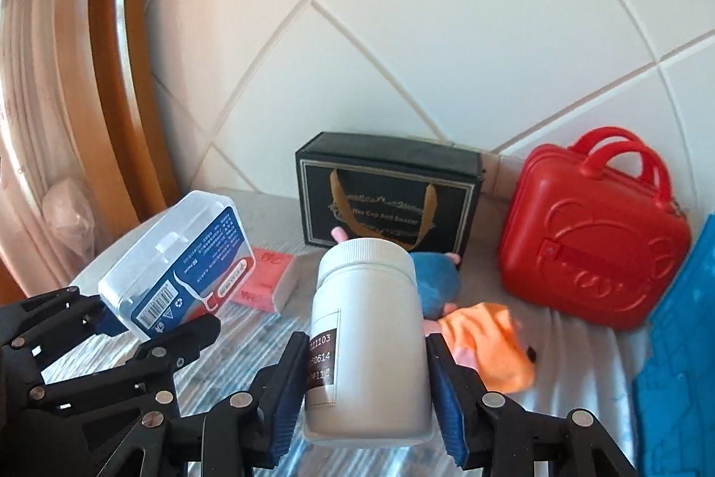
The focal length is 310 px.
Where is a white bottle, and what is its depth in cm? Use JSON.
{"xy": [367, 380], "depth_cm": 9.0}
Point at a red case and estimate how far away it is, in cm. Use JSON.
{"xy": [595, 241], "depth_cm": 32.2}
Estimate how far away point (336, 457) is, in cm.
28.6
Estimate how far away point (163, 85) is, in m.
0.568
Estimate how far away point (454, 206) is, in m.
0.416
